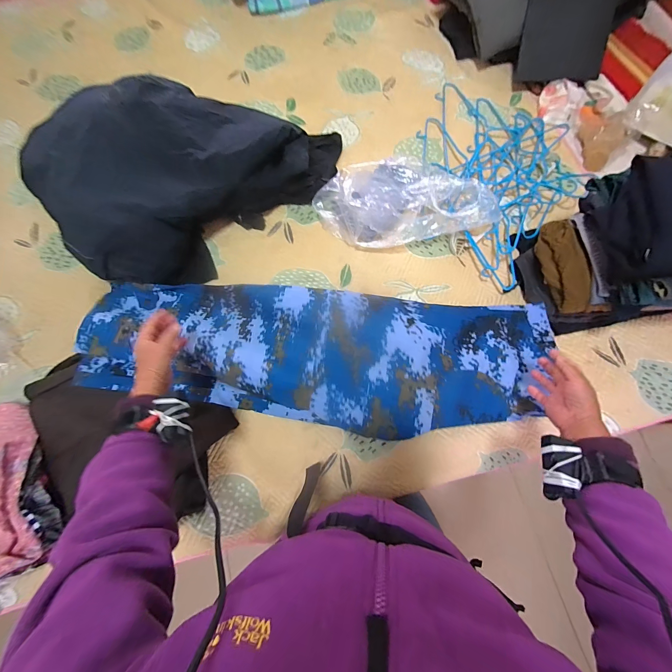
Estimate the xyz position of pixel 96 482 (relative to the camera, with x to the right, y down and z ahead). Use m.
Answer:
(-0.272, 0.167, 0.340)

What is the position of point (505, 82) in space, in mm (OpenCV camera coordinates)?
(526, -788, 931)

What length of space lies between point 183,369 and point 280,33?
46.28 inches

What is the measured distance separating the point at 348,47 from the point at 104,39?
83.2 centimetres

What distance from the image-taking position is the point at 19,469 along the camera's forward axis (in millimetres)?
533

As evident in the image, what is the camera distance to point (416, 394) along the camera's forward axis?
0.58 meters

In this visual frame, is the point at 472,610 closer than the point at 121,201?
Yes

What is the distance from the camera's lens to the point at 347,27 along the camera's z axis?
1015 mm

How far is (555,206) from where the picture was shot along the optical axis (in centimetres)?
80.8

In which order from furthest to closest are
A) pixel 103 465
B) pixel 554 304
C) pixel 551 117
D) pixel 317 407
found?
pixel 551 117, pixel 554 304, pixel 317 407, pixel 103 465

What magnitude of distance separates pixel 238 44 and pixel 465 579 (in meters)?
1.45

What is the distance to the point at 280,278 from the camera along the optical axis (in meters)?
0.75

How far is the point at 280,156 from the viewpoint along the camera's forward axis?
734 millimetres

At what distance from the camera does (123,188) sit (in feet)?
2.20

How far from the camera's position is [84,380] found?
628mm

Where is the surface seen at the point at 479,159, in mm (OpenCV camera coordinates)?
(402, -496, 839)

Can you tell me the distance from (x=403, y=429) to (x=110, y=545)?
1.519 feet

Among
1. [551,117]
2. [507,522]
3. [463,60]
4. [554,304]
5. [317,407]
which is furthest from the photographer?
[507,522]

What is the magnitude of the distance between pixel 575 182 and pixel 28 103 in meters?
1.66

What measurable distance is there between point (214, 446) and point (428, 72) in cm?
125.2

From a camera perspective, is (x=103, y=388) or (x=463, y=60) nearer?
(x=103, y=388)

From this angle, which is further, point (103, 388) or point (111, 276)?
point (111, 276)

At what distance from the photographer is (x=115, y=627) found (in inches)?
8.93
